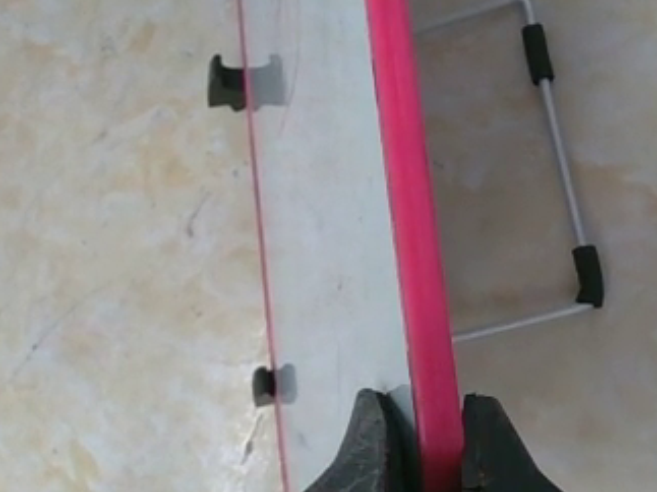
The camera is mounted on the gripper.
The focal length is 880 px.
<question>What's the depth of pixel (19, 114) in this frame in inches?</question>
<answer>22.1</answer>
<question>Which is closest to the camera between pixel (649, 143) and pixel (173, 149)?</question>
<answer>pixel (649, 143)</answer>
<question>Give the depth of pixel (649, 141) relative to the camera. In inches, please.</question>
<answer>14.4</answer>
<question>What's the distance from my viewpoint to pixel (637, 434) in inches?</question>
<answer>13.8</answer>
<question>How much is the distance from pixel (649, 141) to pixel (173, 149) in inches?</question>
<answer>10.1</answer>
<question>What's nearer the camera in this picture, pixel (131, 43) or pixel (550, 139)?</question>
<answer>pixel (550, 139)</answer>
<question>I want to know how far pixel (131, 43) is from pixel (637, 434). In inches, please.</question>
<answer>13.9</answer>
